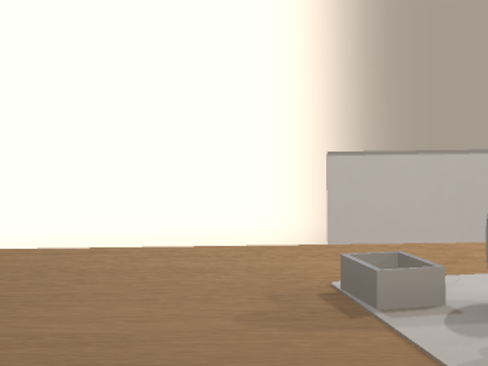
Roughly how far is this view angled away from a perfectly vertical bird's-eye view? 87 degrees
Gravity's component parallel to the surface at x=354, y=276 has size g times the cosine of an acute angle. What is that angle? 0 degrees
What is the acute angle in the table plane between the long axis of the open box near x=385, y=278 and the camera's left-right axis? 80 degrees
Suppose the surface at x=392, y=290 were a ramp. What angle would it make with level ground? 90 degrees
